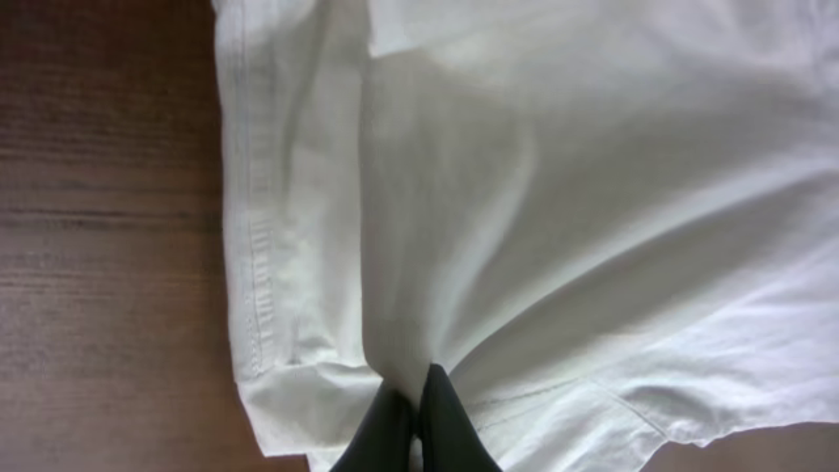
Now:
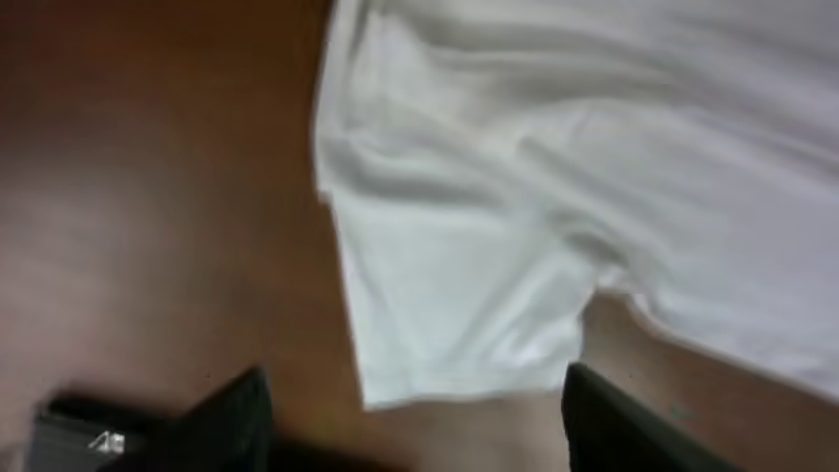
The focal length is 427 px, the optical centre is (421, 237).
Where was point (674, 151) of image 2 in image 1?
[708, 240]
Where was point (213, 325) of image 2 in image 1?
out of view
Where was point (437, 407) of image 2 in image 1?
out of view
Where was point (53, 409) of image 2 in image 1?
out of view
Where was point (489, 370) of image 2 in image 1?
out of view
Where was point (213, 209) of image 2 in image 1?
out of view
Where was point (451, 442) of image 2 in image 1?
out of view
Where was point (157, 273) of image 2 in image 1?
out of view
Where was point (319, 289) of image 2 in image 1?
out of view
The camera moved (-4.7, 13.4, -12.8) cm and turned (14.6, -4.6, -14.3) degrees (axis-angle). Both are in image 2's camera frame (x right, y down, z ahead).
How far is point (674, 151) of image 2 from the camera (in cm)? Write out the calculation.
Match in image 1: (708, 240)
Lens distortion: small
Corrected for the turn = (708, 240) rotated by (-14.6, 4.6, 14.3) degrees = (755, 440)
Shift in y = 440 - 151 = 289 px
Pixels from centre = 440 - 237 = 203 px
Depth = (focal length * move down - pixels from centre * move ahead) / shift = (427 * 13.4 - 203 * (-12.8)) / 289 = (5721.8 - (-2598.4)) / 289 = 8320.2 / 289 = 28.8 cm
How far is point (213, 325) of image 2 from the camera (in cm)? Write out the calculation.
Match in image 1: out of view, so can't triangulate
Depth by eye: about 29.9 cm
